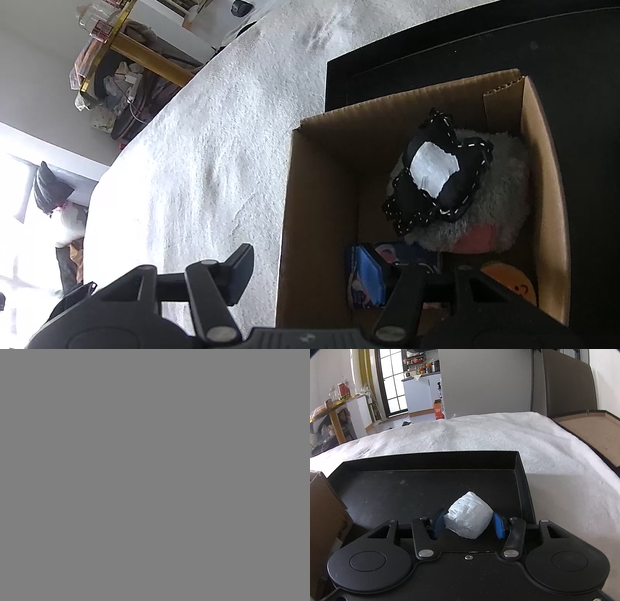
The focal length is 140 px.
How far off is the white fuzzy blanket @ column 484, row 434 from whoever took this picture? A rough figure will do.

About 36 centimetres.

I want the depth gap: how far behind the white crumpled soft packet @ column 469, row 516 is the point at column 407, row 459? A rough figure will do.

About 12 centimetres.

Distance of the black tray @ column 426, row 488 from the lens? A rough figure will do.

About 21 centimetres.

Find the distance between the point at column 531, row 513 and the camera. A rough figure will do.

About 12 centimetres.

what is distance of the point at column 388, row 431 to the camera
A rough figure will do.

About 49 centimetres.

Find the depth of the point at column 528, row 512. A rough figure will do.

About 13 centimetres.

